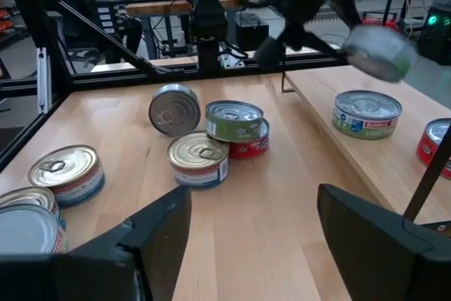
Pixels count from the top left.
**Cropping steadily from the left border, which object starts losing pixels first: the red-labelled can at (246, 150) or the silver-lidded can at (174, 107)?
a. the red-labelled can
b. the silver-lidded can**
b. the silver-lidded can

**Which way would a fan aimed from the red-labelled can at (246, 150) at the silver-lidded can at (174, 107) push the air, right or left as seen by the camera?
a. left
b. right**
a. left

